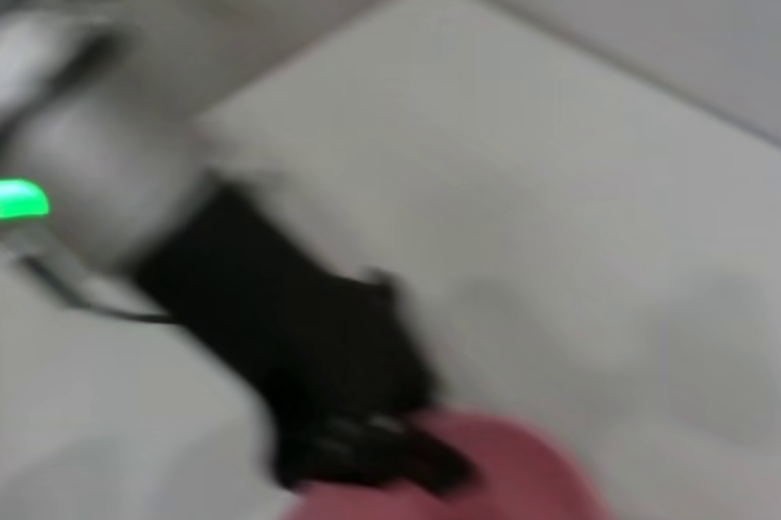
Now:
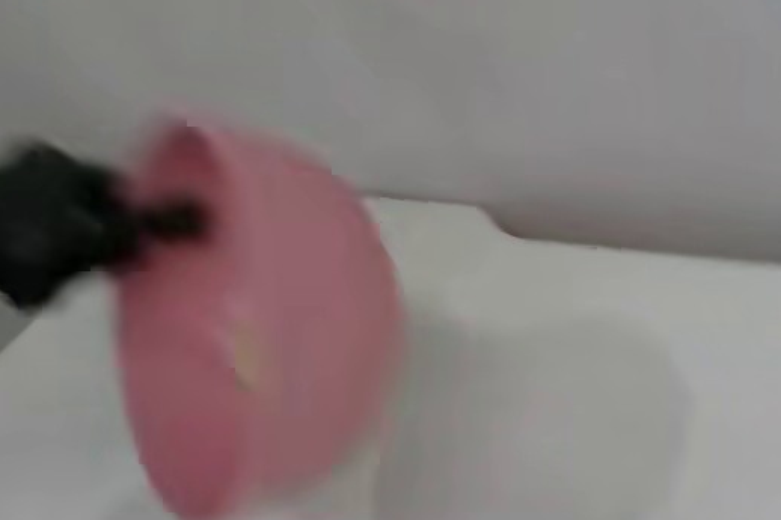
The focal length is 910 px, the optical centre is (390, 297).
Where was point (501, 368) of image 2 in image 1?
[765, 372]
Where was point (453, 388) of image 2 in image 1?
[700, 373]
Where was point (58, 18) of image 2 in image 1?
out of view
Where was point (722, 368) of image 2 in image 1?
out of view
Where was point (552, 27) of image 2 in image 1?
out of view
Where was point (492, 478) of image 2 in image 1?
[730, 504]
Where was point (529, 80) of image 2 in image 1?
out of view
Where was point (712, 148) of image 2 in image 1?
out of view
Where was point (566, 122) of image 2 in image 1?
out of view
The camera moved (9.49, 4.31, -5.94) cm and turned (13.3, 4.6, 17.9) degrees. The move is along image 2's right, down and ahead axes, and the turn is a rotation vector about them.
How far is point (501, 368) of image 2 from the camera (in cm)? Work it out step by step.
Match in image 1: (765, 372)
Lens distortion: small
With the camera's turn undone = (765, 372) rotated by (-13.3, -4.6, -17.9) degrees = (731, 473)
Disparity in x = 731 - 501 = 230 px
Pixels from centre = 731 - 390 = 341 px
Depth = (focal length * move right - pixels from centre * move ahead) / disparity = (910 * 9.49 - 341 * (-5.94)) / 230 = (8635.9 - (-2025.54)) / 230 = 10661.44 / 230 = 46.4 cm
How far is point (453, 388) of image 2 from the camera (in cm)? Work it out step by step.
Match in image 1: (700, 373)
Lens distortion: small
With the camera's turn undone = (700, 373) rotated by (-13.3, -4.6, -17.9) degrees = (672, 495)
Disparity in x = 672 - 453 = 219 px
Pixels from centre = 672 - 390 = 282 px
Depth = (focal length * move right - pixels from centre * move ahead) / disparity = (910 * 9.49 - 282 * (-5.94)) / 219 = (8635.9 - (-1675.08)) / 219 = 10310.98 / 219 = 47.1 cm
